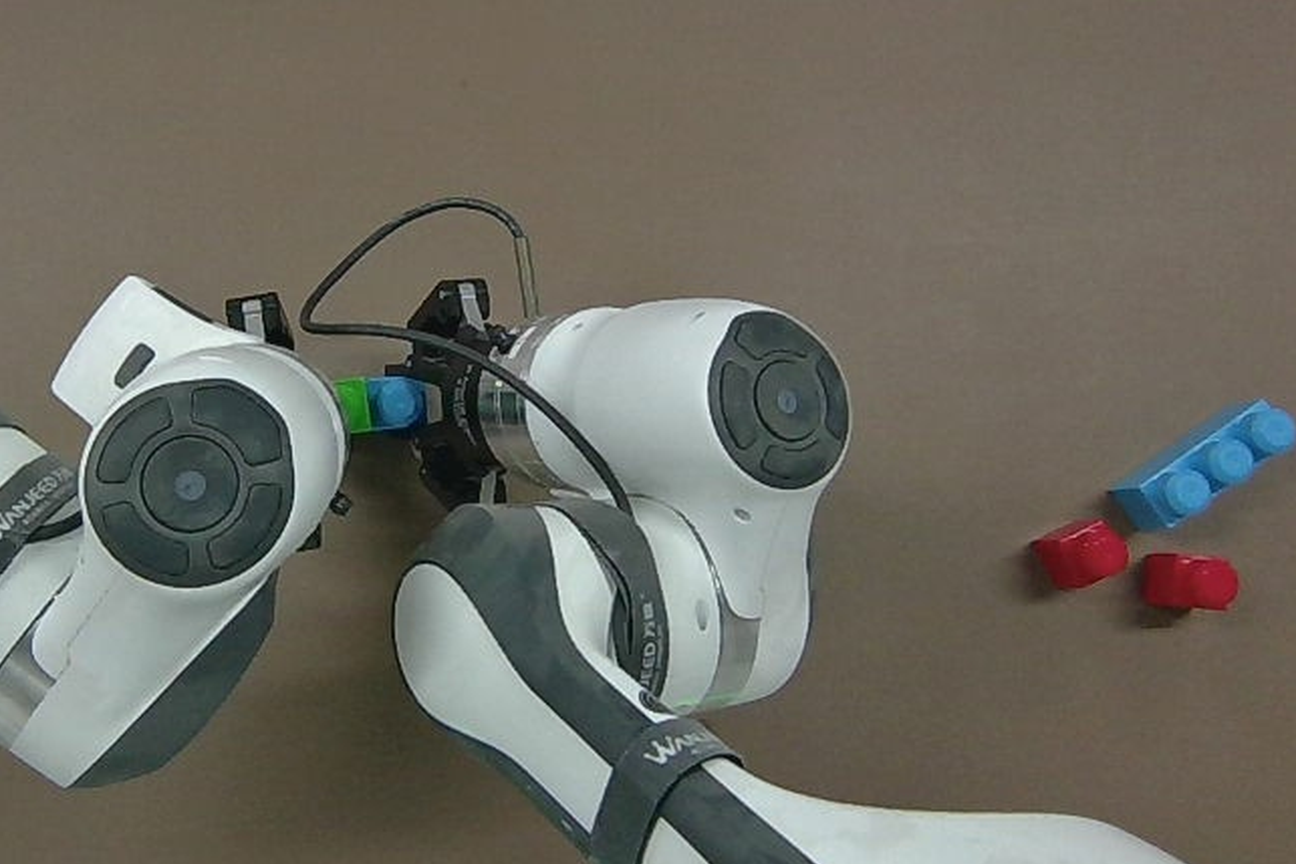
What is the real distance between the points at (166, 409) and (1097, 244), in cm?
65.7
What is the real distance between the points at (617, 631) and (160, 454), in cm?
19.1
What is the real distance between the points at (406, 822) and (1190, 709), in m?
0.480
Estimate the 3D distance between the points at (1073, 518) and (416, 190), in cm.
45.1
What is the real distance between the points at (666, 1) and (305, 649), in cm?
46.9
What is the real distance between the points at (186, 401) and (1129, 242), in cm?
66.4
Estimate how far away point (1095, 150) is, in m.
0.876
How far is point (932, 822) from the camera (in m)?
0.429
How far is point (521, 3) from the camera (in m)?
0.886
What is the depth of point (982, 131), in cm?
87.9
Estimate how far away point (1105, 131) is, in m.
0.876
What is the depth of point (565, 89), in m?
0.881
